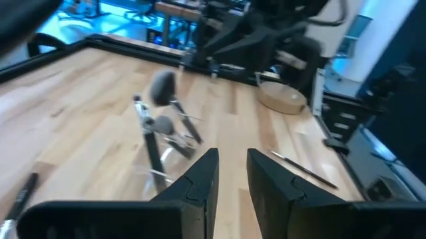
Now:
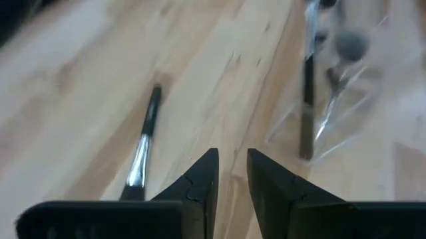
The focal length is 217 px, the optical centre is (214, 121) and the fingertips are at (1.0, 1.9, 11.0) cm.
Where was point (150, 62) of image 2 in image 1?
[31, 155]
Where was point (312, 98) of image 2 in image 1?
[161, 167]
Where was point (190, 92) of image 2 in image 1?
[68, 175]
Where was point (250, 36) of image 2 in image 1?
[131, 129]
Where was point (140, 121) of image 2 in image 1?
[7, 209]
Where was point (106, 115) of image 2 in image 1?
out of view
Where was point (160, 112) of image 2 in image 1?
[33, 195]
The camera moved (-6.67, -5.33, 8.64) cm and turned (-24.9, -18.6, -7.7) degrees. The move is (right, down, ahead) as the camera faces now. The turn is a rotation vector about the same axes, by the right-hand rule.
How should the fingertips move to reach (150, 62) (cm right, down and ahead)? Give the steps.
Match in image 1: (31, 155)
Lens distortion: small, but there's too little parallax to triangulate reliably
Depth by eye ~ 28.0 cm
Right of the camera ~ -8.4 cm
Down from the camera ~ -7.8 cm
From the fingertips = (right, down, depth) - fingertips = (-8.4, -7.8, 28.0) - (1.0, 1.9, 11.0) = (-9.4, -9.7, 17.0) cm
Would the fingertips close on that exact spot? no
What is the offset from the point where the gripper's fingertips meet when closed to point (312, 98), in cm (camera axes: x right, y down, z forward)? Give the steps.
Match in image 1: (161, 167)
Lens distortion: small
With the camera's turn undone = (161, 167) rotated by (24.9, 18.6, 7.7) degrees = (234, 68)
Disparity in x = 234 - 312 = -78 px
Pixels from centre = 234 - 214 = 20 px
Depth = (focal length * move right - pixels from centre * move ahead) / disparity = (217 * (-6.67) - 20 * 8.64) / (-78) = (-1447.39 - 172.8) / (-78) = -1620.19 / (-78) = 20.8 cm
Right of the camera = (x - centre x) * depth / focal length = (312 - 214) * 20.8 / 217 = 9.4 cm
Down from the camera = (y - centre y) * depth / focal length = (98 - 121) * 20.8 / 217 = -2.2 cm
From the fingertips = (right, down, depth) - fingertips = (9.4, -2.2, 20.8) - (1.0, 1.9, 11.0) = (8.4, -4.1, 9.8) cm
Would the fingertips close on that exact spot? no
